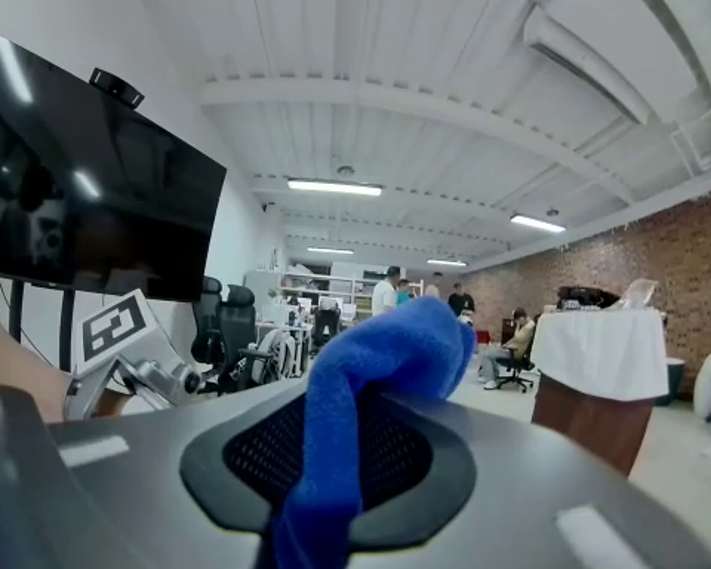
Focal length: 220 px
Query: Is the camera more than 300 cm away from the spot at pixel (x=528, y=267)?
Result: Yes.
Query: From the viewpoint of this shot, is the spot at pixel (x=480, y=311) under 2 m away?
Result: No.
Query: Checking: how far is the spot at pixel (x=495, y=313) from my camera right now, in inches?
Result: 191.7
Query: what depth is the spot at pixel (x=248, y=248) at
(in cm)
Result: 330.0
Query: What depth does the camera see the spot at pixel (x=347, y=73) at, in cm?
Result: 142.0
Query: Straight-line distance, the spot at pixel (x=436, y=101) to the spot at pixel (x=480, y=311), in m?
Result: 4.941
